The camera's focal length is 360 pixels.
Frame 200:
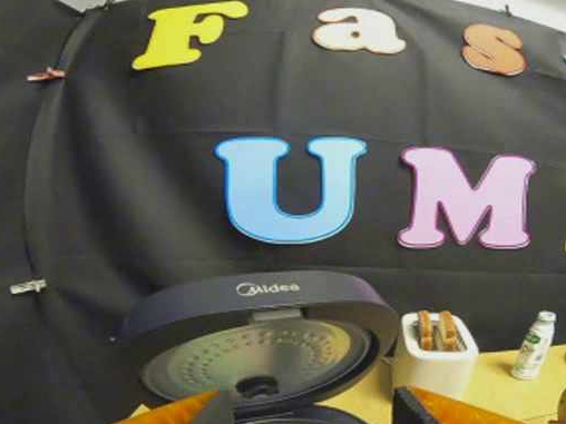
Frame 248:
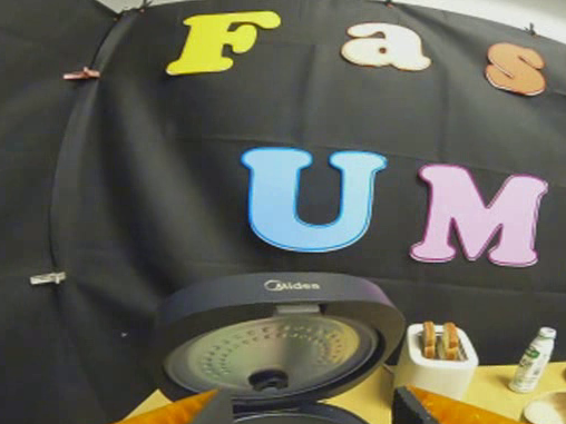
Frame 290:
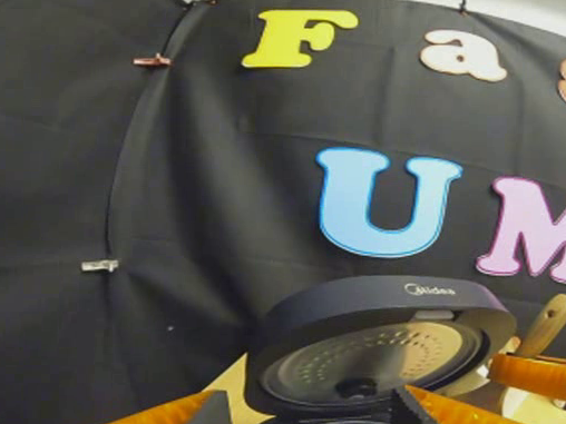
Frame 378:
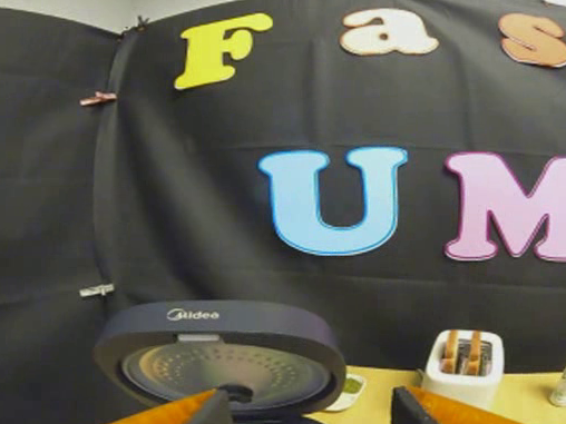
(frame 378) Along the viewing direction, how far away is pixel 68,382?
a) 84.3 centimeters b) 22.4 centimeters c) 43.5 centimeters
a
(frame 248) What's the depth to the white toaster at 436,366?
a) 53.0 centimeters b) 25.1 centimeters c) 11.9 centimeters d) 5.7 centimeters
a
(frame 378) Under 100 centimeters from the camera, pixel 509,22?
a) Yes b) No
a
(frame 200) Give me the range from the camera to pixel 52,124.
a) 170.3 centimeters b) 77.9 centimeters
b
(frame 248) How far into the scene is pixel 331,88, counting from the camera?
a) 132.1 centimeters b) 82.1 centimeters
b
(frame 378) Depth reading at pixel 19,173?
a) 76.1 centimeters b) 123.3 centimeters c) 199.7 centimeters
a
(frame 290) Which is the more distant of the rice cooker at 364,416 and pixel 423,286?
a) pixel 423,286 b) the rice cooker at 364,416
b
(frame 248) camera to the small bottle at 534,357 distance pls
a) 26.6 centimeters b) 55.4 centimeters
b
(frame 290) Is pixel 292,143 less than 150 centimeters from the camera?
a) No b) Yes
b
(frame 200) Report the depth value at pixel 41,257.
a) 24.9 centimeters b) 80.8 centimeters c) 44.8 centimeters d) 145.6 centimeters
b
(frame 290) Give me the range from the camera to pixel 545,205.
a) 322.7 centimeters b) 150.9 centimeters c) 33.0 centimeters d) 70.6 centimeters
d
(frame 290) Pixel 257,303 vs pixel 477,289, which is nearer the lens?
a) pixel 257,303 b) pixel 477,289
b
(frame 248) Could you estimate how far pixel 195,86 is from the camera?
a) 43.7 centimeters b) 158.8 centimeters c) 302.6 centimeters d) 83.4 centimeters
d
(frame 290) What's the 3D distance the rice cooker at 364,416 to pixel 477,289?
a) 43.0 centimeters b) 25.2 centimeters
b
